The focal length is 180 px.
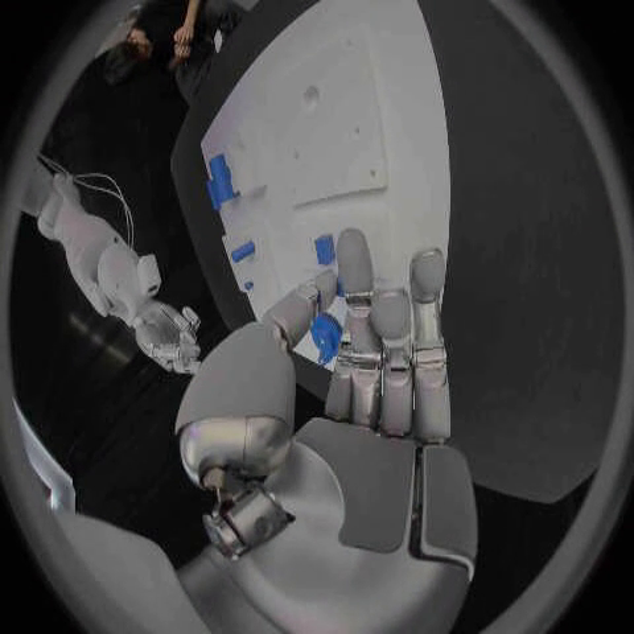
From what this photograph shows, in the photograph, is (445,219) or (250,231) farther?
(250,231)

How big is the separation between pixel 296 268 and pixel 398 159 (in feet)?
0.526

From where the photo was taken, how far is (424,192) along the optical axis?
4.24 inches

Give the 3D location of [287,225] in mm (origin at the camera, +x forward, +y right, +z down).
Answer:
(204, -40, -90)

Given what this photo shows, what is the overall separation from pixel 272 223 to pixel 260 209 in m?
0.028

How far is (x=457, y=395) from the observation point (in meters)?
0.173

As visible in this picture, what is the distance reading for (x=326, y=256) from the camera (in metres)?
0.167

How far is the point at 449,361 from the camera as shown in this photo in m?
0.160

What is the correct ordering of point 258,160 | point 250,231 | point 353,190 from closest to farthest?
point 353,190 < point 258,160 < point 250,231

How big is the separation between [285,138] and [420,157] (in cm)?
12.9

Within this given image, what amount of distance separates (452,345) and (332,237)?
152 mm

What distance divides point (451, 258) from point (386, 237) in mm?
58

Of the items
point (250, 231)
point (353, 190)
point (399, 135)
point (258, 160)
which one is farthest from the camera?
point (250, 231)

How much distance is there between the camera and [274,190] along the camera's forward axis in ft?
0.627

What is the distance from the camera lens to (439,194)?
0.102 metres

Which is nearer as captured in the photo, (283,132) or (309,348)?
(283,132)

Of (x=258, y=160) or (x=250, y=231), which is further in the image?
(x=250, y=231)

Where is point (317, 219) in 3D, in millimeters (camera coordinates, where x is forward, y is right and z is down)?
(174, -2, -81)

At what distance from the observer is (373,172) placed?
4.63 inches

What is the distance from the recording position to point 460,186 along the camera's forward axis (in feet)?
0.306

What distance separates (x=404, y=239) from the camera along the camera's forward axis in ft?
0.440

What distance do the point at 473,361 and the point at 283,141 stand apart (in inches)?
10.67

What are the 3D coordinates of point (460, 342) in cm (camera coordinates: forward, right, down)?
(14.6, 14.2, 2.1)
